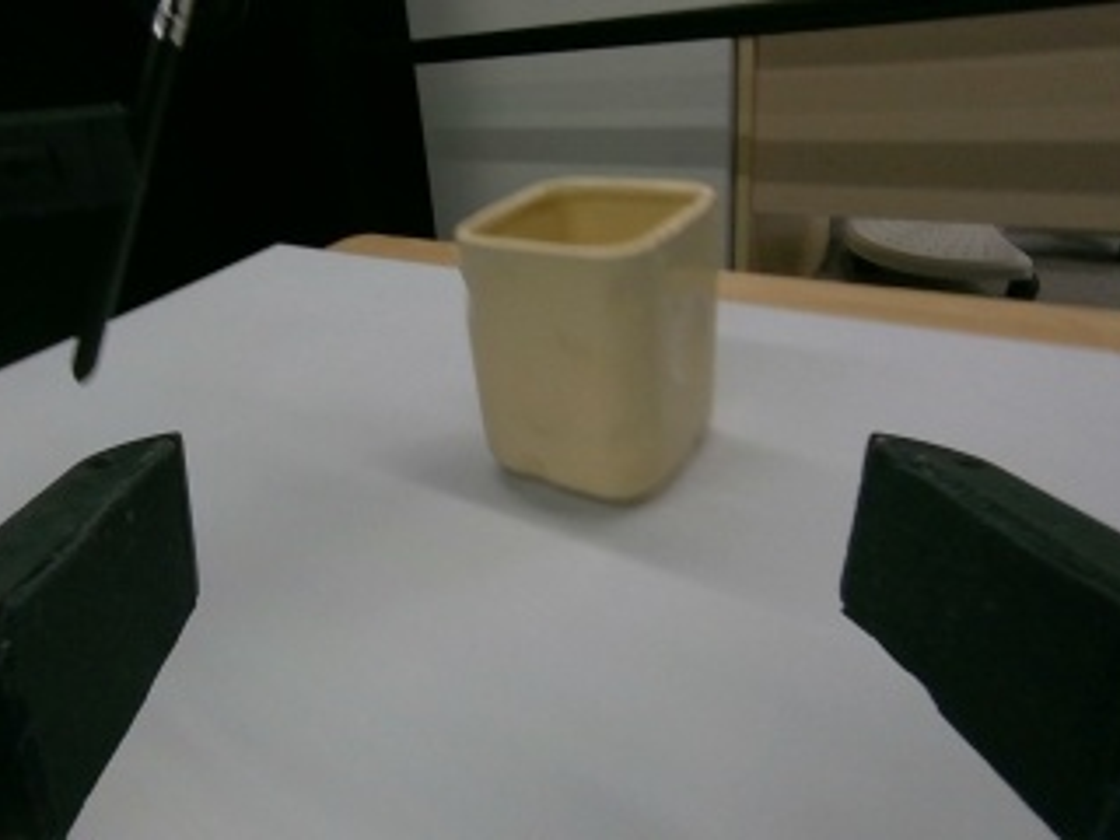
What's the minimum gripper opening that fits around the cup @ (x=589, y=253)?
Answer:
95 mm
